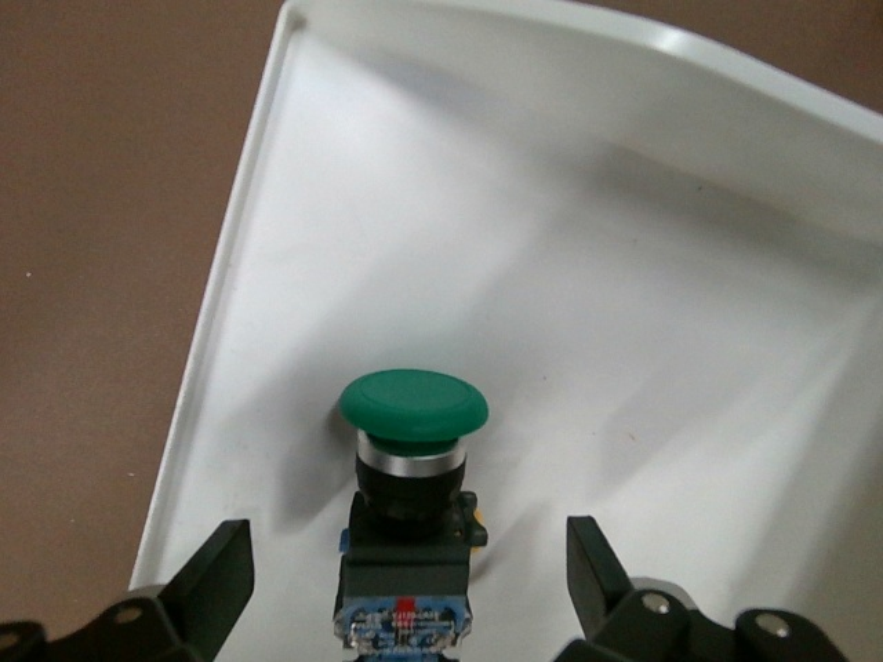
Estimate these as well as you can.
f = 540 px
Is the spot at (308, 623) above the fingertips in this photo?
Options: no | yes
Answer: no
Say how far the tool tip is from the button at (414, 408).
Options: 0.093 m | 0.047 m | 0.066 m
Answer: 0.047 m
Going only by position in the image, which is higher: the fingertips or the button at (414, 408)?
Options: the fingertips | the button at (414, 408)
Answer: the button at (414, 408)
